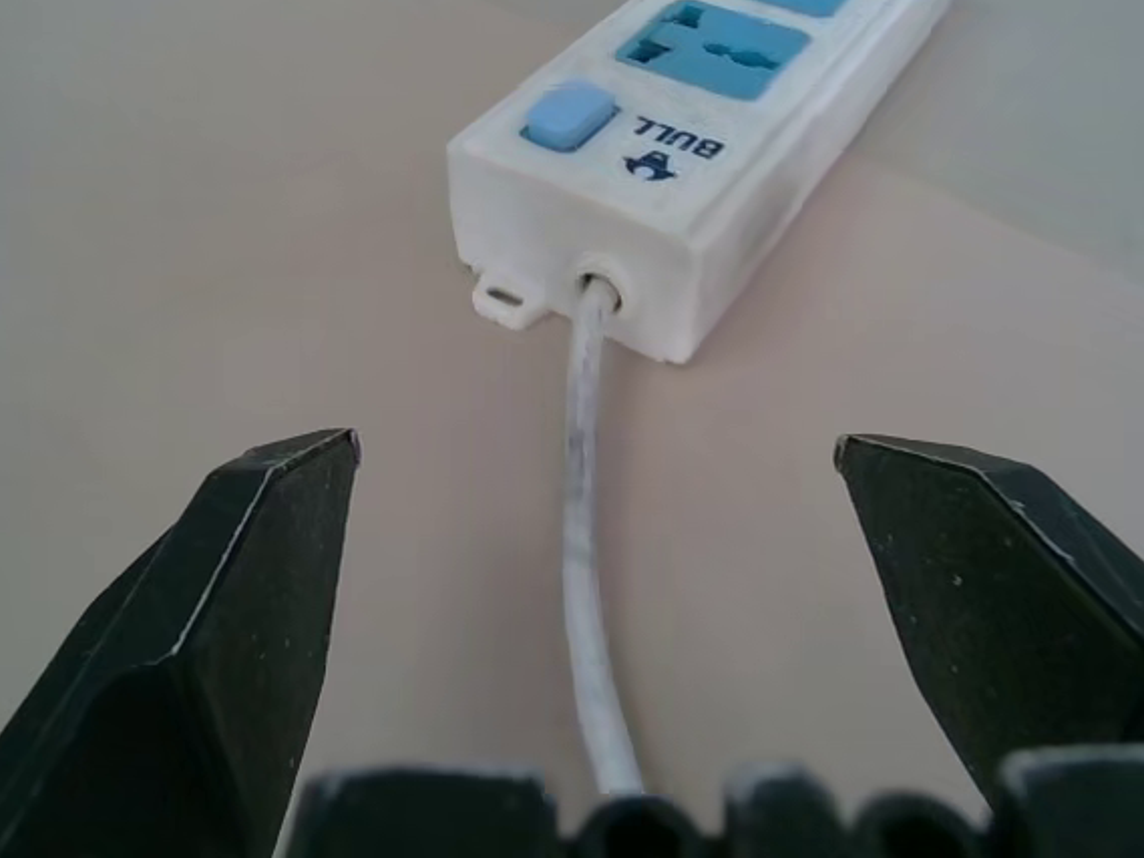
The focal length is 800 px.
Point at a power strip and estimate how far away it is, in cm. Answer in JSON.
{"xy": [654, 159], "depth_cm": 15.5}
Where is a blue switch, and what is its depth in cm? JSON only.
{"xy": [574, 109], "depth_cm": 16.0}
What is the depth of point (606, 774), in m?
0.115
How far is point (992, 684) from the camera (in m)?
0.073
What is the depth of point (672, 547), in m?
0.141
